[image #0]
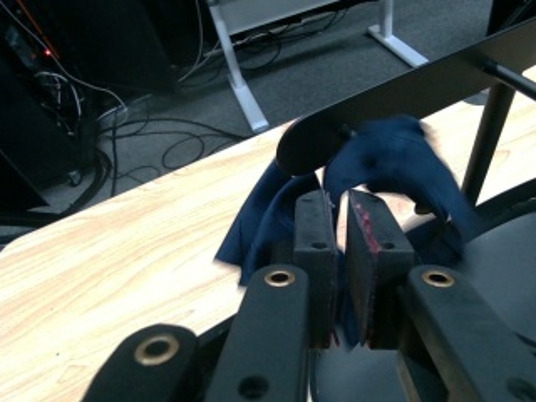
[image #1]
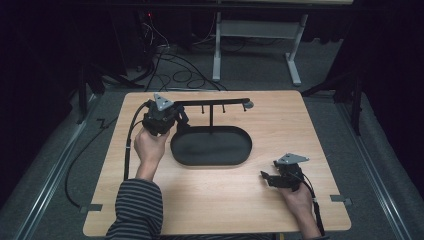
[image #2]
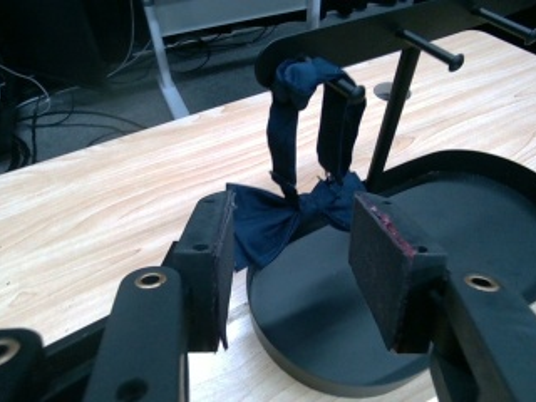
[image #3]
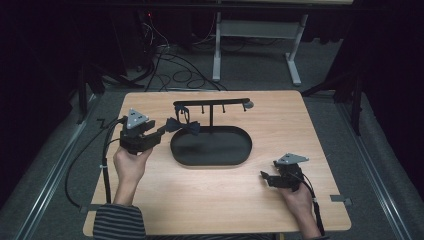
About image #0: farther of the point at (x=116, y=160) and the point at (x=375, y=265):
point at (x=116, y=160)
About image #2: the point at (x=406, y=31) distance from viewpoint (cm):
19.7
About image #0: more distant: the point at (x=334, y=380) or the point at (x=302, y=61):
point at (x=302, y=61)
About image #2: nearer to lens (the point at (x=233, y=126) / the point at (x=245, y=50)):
point at (x=233, y=126)
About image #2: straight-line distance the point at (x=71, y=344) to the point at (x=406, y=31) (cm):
20.9
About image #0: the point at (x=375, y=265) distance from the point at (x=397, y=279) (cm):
0.6
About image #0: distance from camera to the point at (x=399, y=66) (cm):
155.3
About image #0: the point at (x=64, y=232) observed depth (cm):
40.1
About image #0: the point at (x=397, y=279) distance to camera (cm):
7.5
